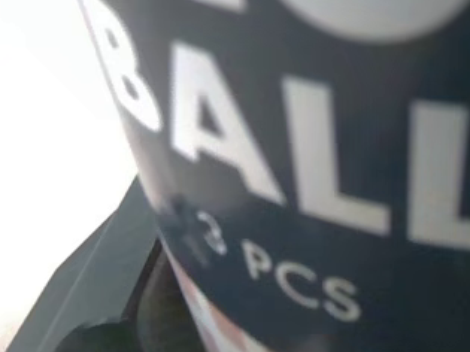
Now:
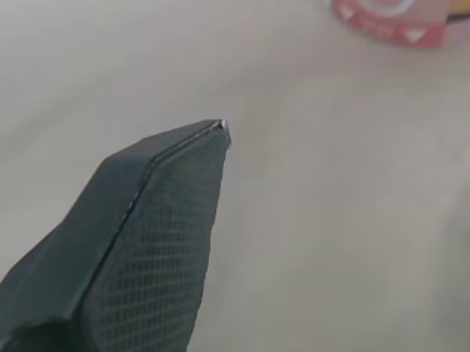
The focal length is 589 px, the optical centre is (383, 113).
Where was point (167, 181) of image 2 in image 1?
on the gripper
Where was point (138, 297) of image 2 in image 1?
on the gripper
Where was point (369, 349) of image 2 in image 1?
out of view
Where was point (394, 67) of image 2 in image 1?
out of view
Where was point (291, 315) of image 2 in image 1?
out of view
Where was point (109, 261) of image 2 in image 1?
on the gripper
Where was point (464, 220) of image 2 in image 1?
out of view
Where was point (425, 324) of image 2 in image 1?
out of view
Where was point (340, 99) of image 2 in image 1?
out of view
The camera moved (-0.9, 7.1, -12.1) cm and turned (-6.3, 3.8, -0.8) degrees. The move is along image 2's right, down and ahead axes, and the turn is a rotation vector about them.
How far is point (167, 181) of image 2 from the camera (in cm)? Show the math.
Match in image 1: it moves with the camera, so can't triangulate
Estimated depth ≈ 7.6 cm
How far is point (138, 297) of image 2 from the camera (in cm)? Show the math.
Match in image 1: it moves with the camera, so can't triangulate
Estimated depth ≈ 6.6 cm
